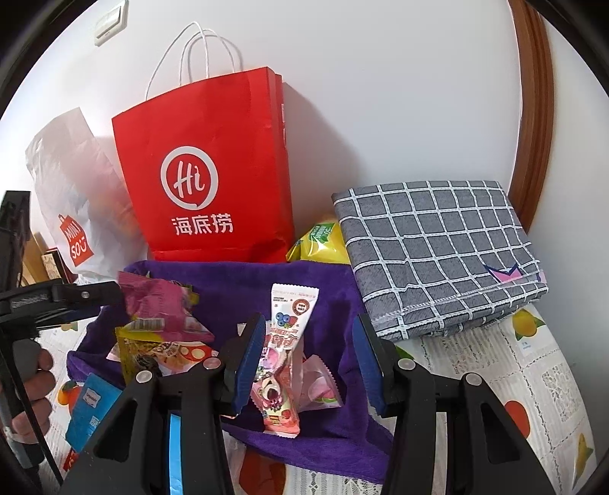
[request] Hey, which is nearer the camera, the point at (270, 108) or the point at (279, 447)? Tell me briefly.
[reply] The point at (279, 447), I think.
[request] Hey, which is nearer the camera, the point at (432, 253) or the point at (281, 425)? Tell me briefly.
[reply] The point at (281, 425), I think.
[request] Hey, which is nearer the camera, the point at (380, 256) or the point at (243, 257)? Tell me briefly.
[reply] The point at (380, 256), I think.
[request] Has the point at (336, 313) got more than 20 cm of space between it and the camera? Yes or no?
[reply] yes
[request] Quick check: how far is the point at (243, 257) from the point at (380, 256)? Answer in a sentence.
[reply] It comes to 17.9 cm.
